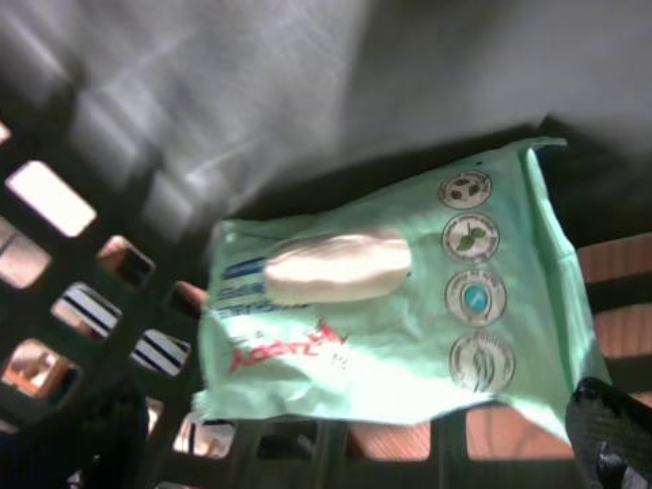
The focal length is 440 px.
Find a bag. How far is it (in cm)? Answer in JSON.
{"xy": [398, 311], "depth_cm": 11.1}
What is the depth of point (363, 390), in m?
0.116
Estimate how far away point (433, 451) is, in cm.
11.3
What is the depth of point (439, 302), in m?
0.108
